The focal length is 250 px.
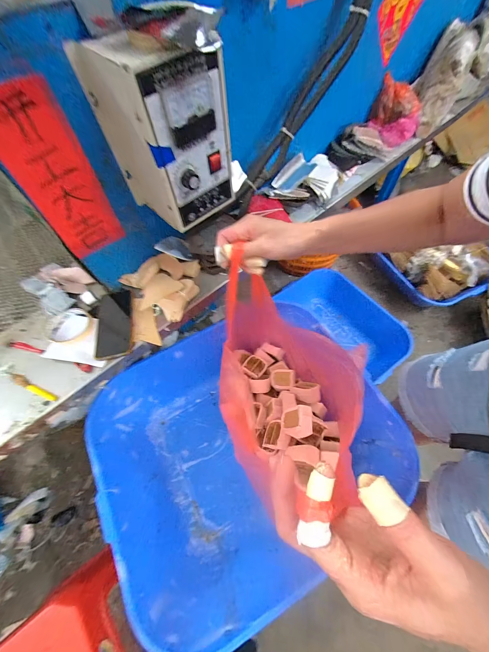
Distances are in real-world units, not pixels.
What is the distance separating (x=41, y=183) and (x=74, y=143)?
7.6 cm

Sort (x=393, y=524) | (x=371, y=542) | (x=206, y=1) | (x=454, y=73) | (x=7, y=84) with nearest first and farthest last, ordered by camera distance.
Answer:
(x=393, y=524) < (x=371, y=542) < (x=7, y=84) < (x=206, y=1) < (x=454, y=73)

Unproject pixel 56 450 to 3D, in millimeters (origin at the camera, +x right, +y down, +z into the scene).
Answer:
(-803, 531, 1065)

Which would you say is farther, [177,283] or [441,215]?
[177,283]

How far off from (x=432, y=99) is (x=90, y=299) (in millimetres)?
1170

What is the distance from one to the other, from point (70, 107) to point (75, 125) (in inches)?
0.77

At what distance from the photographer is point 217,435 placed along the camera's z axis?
67.0 centimetres

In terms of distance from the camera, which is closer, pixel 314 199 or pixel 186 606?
pixel 186 606

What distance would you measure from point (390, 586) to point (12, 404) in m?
0.610

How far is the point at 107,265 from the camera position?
534 millimetres

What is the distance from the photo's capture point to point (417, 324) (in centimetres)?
133.9

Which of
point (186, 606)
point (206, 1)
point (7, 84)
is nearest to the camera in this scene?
point (7, 84)

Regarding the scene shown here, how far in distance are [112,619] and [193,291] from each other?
728 mm

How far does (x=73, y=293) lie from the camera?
56.4 cm

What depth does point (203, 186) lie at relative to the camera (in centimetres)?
41.8

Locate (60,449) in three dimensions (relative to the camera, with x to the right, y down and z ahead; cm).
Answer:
(-79.4, 53.3, 107.6)

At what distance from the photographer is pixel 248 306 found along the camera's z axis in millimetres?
671

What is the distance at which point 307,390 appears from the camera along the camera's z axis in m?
0.557

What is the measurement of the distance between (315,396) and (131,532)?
44.8 cm

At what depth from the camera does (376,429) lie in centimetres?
57.2

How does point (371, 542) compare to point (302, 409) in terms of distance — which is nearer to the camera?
point (371, 542)

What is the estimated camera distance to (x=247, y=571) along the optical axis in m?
0.486

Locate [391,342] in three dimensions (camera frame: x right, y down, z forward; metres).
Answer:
(0.711, 0.081, 1.209)
